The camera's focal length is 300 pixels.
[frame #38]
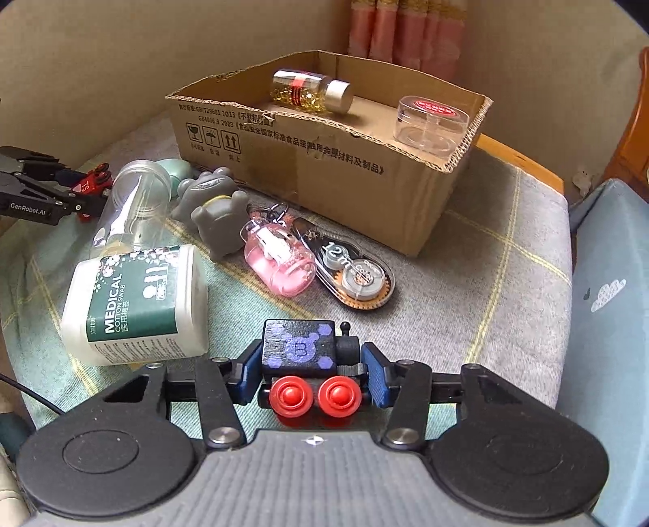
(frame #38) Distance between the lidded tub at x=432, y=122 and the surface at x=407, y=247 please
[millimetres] ~147 mm
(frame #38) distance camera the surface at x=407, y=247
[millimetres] ~196 mm
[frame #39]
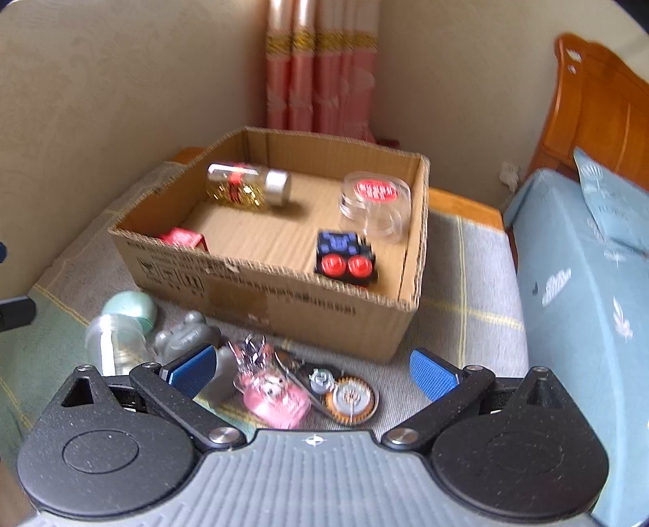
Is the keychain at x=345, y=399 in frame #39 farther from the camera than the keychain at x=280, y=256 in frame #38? yes
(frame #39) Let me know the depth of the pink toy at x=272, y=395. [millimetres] ~191 mm
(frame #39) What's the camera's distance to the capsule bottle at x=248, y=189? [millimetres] ~319 mm
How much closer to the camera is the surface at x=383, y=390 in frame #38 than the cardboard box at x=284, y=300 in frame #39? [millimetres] 108 mm
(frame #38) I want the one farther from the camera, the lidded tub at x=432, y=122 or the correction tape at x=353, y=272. the lidded tub
